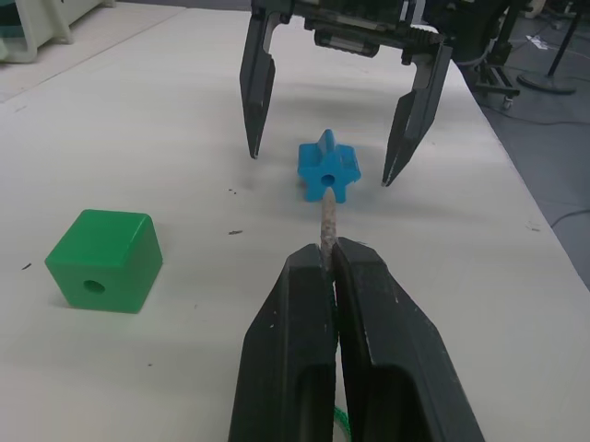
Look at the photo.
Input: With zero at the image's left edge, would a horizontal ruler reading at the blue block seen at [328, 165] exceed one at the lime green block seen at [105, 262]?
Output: Yes.
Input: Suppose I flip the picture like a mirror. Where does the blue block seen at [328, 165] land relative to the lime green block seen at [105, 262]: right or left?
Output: Left.
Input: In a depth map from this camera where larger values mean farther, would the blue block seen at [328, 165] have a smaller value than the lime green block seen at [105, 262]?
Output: No.
